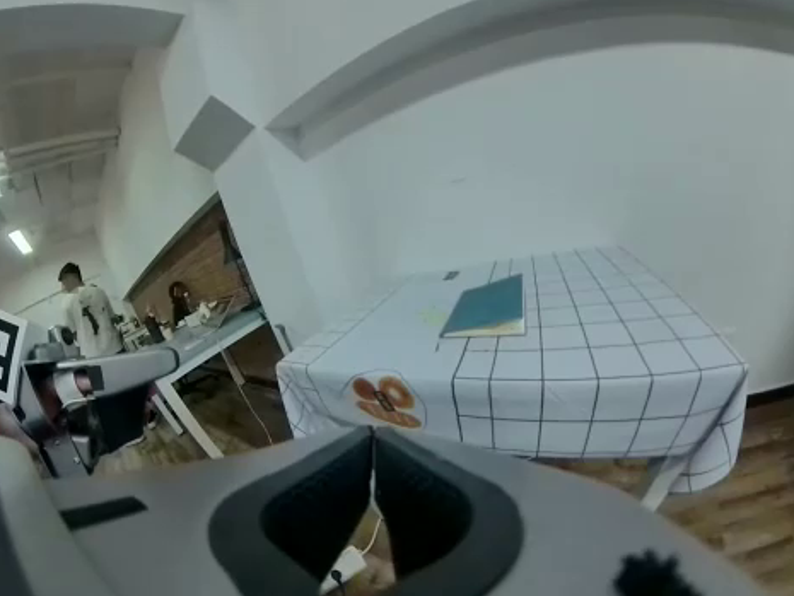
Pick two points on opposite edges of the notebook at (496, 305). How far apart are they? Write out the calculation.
True span ≈ 14.0 cm
Opposite edges: (453, 307), (523, 304)
Apparent span = √((523 - 453)² + (307 - 304)²) = 70 px
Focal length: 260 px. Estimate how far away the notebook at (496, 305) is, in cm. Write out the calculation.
Depth = focal length × true span / apparent span = 260 × 14.0 / 70 = 52.0 cm
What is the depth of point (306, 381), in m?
0.520
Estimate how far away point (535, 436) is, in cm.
29.8
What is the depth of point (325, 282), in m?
1.027
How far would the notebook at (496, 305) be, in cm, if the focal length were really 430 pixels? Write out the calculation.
Depth = focal length × true span / apparent span = 430 × 14.0 / 70 = 86.0 cm
